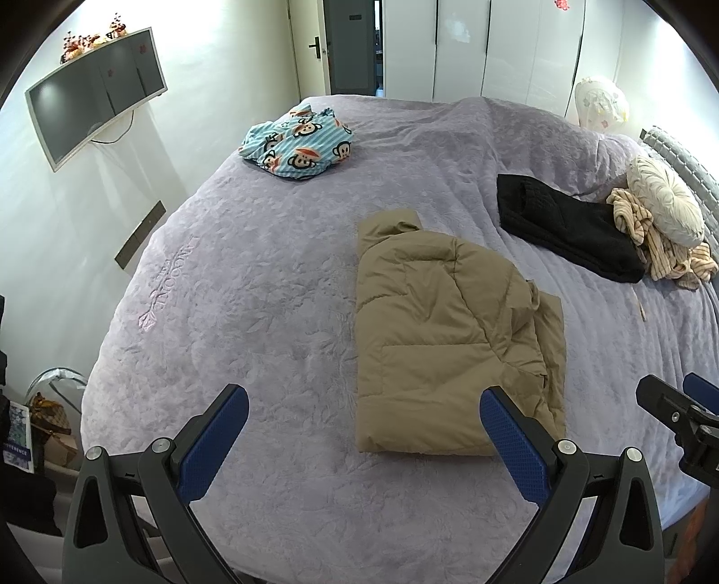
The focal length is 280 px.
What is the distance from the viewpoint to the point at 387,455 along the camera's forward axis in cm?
34.3

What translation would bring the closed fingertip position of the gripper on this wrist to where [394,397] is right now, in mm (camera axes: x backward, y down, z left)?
(-170, 70, -41)

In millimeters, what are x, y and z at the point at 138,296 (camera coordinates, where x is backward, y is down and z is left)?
(-495, -19, 516)

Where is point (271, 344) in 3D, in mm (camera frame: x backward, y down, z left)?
(-448, 67, 148)

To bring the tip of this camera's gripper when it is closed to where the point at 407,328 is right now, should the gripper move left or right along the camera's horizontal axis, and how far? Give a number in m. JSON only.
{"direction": "right", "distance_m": 0.060}

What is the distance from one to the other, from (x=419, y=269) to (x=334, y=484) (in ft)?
1.058

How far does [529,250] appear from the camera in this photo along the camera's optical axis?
0.571m

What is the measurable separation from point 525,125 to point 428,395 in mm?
1017

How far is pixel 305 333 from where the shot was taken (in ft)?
1.500

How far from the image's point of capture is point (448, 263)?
0.373 m

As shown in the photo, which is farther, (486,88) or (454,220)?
(486,88)

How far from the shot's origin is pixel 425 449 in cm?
27.5

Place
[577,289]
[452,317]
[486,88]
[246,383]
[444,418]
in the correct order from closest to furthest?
[444,418] < [452,317] < [246,383] < [577,289] < [486,88]

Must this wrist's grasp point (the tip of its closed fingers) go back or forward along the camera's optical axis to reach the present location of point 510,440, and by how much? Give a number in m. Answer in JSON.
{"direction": "back", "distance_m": 0.051}

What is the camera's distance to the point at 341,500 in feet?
1.009

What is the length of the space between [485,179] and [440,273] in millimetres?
547

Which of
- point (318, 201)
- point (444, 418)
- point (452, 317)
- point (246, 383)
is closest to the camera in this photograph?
point (444, 418)

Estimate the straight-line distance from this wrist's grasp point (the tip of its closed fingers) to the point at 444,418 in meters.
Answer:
0.197

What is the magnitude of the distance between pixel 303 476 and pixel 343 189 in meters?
0.656

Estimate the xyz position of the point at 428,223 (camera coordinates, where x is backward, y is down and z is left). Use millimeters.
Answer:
(-609, -188, -161)

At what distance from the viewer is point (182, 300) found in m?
0.496

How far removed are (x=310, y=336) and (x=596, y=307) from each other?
634 millimetres

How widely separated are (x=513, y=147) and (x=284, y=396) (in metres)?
1.044

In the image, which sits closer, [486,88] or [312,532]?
[312,532]

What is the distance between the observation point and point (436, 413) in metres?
0.282

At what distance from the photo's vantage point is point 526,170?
0.764m

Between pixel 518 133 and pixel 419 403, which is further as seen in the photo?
pixel 518 133
